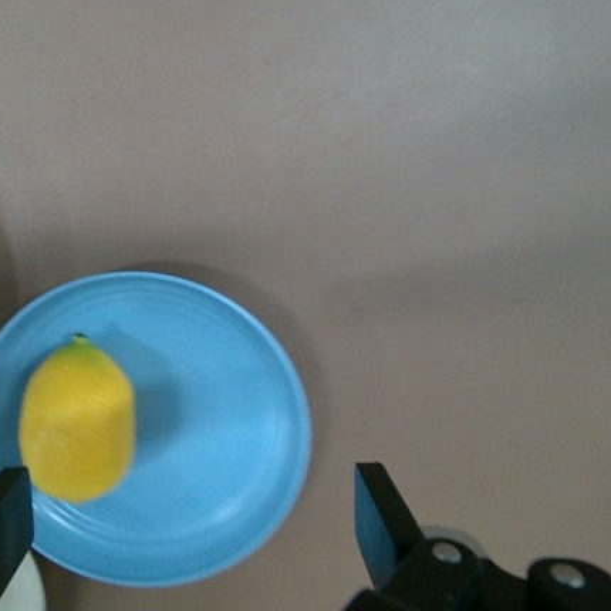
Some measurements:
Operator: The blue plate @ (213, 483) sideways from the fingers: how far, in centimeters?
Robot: Right: 0.2 centimeters
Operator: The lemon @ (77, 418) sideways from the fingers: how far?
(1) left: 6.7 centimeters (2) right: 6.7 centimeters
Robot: 1
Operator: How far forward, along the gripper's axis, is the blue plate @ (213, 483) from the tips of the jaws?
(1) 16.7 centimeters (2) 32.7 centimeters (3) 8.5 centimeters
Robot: 1
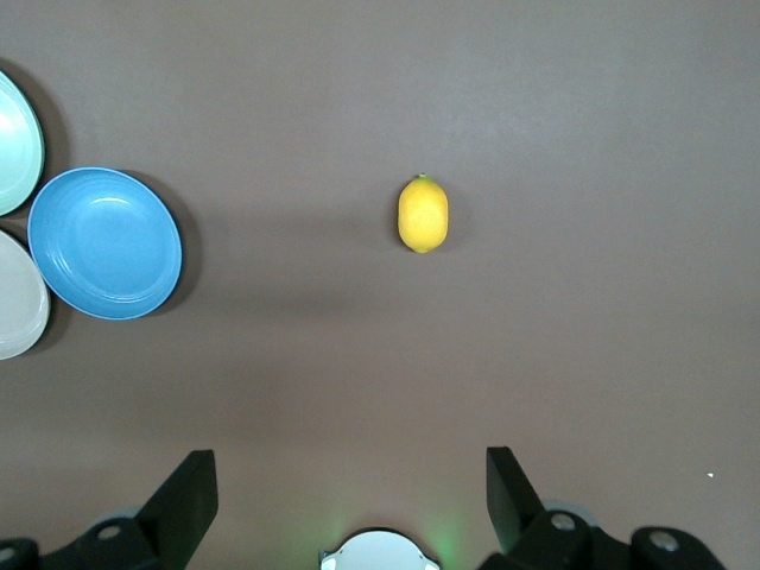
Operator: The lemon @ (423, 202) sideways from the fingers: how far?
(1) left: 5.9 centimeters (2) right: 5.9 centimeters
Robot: 2
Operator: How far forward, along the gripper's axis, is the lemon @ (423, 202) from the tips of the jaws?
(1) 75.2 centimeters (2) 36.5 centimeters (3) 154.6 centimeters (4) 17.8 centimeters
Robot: 2
